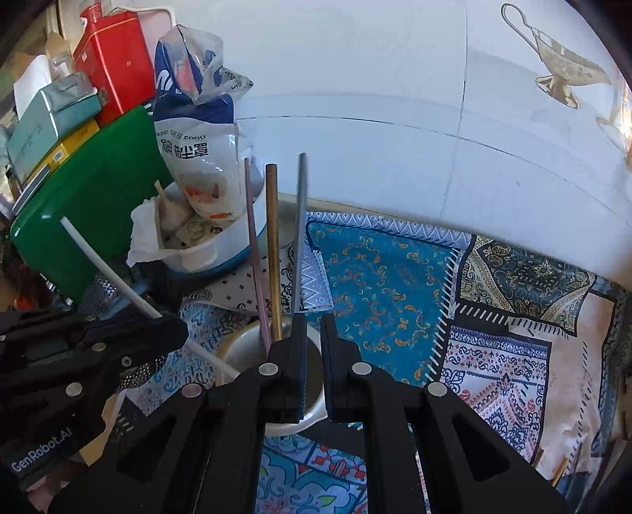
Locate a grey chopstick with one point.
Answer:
[300,233]

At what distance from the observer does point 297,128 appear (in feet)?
0.86

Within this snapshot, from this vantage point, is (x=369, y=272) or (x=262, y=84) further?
(x=369, y=272)

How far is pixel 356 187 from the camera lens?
296mm

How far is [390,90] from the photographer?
0.18 m

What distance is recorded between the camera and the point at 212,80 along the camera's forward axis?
167mm

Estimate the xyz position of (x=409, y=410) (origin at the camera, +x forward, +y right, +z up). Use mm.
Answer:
(62, 32, -47)

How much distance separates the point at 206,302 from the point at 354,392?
0.23 meters

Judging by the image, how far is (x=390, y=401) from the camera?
6.0 centimetres

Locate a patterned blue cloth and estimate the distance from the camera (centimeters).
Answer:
(375, 261), 31.6 centimeters

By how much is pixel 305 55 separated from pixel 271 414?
28.2 cm

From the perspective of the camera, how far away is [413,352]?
23.7 cm

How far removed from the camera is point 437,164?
21.9 centimetres

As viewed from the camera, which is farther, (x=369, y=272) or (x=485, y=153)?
(x=369, y=272)

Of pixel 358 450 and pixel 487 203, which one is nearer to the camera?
pixel 358 450

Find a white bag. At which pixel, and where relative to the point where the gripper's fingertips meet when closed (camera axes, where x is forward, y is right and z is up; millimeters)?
(198, 154), offset (77, -110, 141)

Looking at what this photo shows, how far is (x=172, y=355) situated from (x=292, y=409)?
280mm

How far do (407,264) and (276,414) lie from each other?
0.28 meters

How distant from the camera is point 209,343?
27.6 cm

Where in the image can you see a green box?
(87, 178)

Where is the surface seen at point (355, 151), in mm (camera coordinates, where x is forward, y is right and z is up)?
(256, 53, 126)
